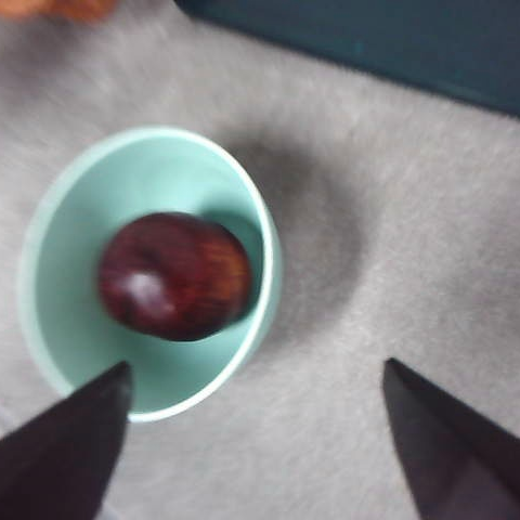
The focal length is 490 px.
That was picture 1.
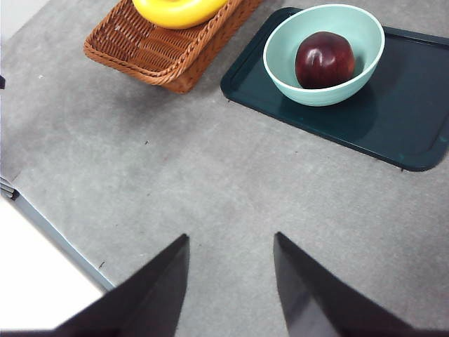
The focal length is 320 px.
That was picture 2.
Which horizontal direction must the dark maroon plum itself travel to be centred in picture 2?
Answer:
Left
